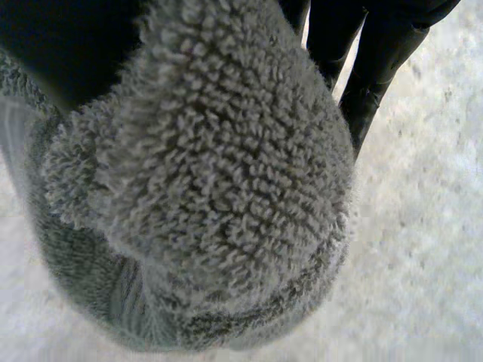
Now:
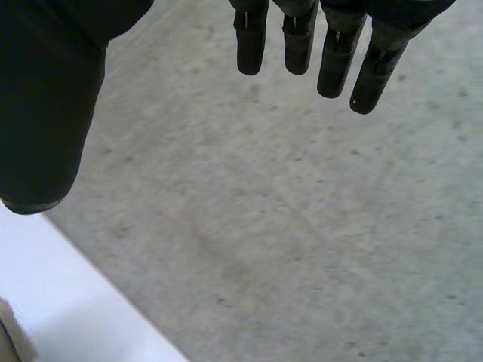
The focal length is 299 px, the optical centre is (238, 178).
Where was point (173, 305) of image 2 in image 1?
out of view
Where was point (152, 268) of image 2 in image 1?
out of view
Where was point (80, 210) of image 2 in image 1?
out of view
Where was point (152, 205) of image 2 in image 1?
out of view
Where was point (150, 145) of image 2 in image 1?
out of view
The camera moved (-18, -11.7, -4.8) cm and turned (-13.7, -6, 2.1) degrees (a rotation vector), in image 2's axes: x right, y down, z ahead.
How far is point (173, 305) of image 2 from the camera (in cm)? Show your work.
In image 1: out of view, so can't triangulate
Estimated depth ≈ 49.5 cm
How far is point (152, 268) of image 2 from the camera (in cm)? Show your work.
In image 1: out of view, so can't triangulate
Estimated depth ≈ 49.7 cm
